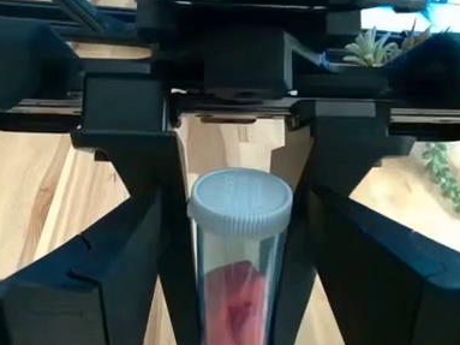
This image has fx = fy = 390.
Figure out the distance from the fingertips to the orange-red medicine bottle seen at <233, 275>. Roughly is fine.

Around 0.02 m to the orange-red medicine bottle seen at <233, 275>.

